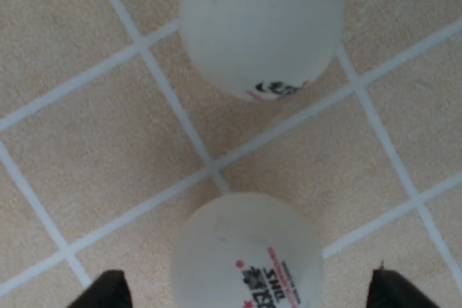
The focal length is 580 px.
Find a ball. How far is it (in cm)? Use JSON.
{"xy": [262, 0], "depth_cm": 12.6}
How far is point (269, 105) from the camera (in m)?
0.168
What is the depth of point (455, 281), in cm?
18.1
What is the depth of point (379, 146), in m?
0.173
